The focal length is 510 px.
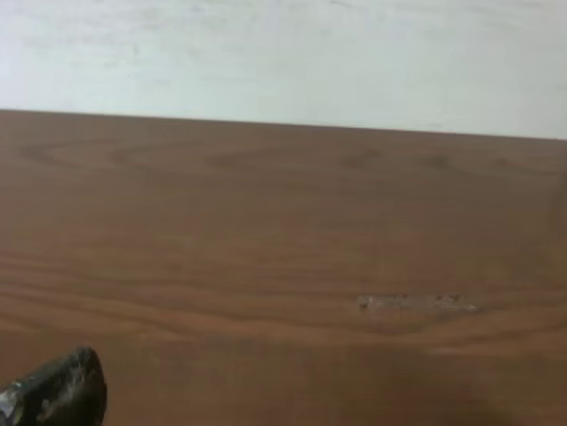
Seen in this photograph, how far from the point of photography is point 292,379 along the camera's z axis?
0.982 feet

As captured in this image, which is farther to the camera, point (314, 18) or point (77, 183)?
point (314, 18)

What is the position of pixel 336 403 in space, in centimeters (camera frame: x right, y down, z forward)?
(3.0, 10.6, 28.4)

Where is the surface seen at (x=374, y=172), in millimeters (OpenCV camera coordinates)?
(93, -41, 511)

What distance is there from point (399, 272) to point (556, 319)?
115 millimetres

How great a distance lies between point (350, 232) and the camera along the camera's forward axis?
1.394 ft

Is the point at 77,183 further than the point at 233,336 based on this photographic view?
Yes

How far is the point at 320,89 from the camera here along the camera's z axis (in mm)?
588

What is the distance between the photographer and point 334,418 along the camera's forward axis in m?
0.276

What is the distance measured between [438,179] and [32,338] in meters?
0.367

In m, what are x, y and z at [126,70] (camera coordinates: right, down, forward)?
(-0.176, -0.163, 0.609)

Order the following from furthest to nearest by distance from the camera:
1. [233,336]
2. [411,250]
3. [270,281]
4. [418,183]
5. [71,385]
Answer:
[418,183]
[411,250]
[270,281]
[233,336]
[71,385]

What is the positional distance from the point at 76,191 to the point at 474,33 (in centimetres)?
43.2

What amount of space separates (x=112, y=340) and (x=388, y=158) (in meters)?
0.329

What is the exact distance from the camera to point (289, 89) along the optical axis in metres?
0.593

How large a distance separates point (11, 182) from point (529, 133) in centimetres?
55.2

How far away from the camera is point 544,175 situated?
503mm

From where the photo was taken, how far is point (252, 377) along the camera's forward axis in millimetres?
302

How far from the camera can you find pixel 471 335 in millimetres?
320

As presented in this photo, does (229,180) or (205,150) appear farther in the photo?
(205,150)

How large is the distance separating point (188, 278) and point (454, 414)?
0.204 meters

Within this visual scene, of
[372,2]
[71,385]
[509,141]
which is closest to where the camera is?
[71,385]

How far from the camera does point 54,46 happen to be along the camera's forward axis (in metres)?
0.607
